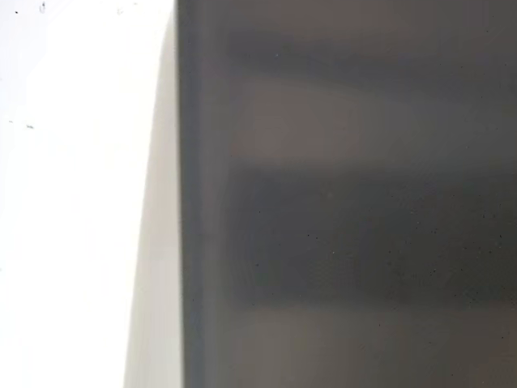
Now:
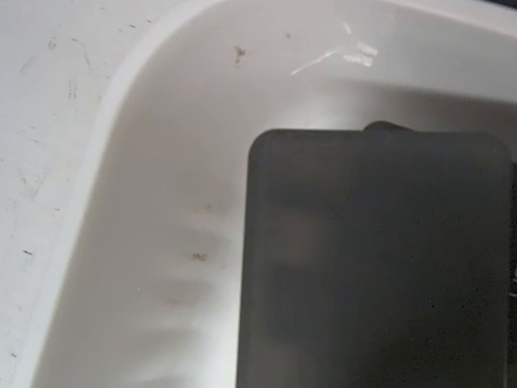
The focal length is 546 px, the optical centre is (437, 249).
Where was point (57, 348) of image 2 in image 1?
[153, 243]
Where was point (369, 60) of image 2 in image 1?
out of view
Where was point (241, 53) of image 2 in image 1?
out of view
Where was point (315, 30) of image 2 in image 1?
out of view
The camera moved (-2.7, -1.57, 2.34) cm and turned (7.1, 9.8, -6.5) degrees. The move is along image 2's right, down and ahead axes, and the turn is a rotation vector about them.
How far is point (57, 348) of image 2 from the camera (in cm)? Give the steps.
Match in image 1: (153, 243)
Lens distortion: small, but non-square pixels can throw off triangulation
Depth by eye: about 13.2 cm
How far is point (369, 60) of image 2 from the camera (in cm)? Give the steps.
Match in image 1: out of view, so can't triangulate
Depth by eye: about 15.3 cm
